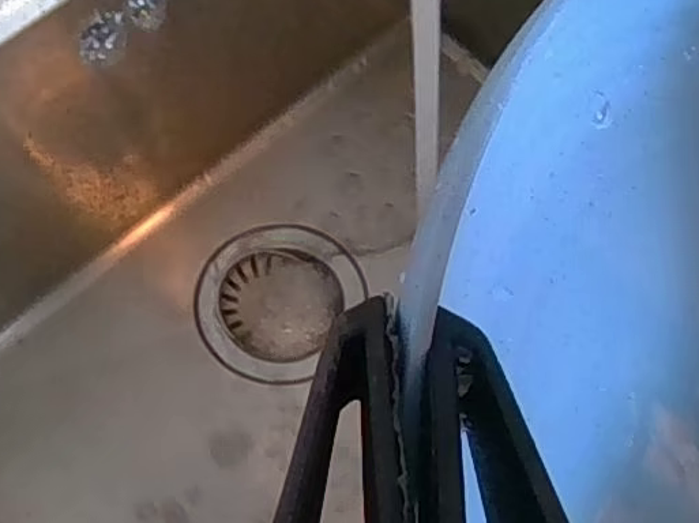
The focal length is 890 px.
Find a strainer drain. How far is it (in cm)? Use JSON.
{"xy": [280, 282], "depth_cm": 61.1}
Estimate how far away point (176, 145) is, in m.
0.584
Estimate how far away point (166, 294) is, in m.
0.608
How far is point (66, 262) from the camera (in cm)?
58.9
